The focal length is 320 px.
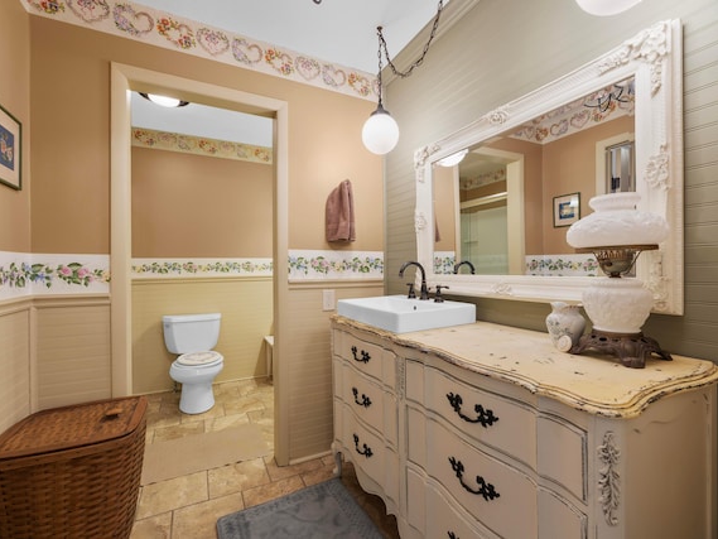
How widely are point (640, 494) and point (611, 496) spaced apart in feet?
0.32

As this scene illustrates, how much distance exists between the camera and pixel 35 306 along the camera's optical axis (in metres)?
1.50

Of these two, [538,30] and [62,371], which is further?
[62,371]

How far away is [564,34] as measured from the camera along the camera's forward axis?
1187mm

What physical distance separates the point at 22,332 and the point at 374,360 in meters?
1.55

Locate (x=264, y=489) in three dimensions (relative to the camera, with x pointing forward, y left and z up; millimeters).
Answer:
(1757, 518, -1204)

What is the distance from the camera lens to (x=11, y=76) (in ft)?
4.39

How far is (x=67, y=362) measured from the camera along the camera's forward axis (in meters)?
1.54

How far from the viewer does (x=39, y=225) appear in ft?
4.91

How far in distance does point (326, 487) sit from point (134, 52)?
252 centimetres

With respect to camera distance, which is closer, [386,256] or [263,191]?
[386,256]

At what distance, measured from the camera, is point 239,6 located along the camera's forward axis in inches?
64.0

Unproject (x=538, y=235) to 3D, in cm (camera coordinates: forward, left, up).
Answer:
(130, -73, 14)

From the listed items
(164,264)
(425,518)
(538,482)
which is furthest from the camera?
(164,264)

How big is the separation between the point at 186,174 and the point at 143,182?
38cm

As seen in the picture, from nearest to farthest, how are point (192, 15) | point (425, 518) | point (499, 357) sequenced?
point (499, 357) → point (425, 518) → point (192, 15)

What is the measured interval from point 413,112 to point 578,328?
158cm

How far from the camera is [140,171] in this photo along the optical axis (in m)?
3.01

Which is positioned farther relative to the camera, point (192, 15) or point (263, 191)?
point (263, 191)

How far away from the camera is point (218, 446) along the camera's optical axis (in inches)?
85.2

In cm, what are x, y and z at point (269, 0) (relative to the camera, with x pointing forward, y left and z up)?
(158, 44, 132)

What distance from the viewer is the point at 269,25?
5.81ft

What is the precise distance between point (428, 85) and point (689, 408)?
1.82 metres
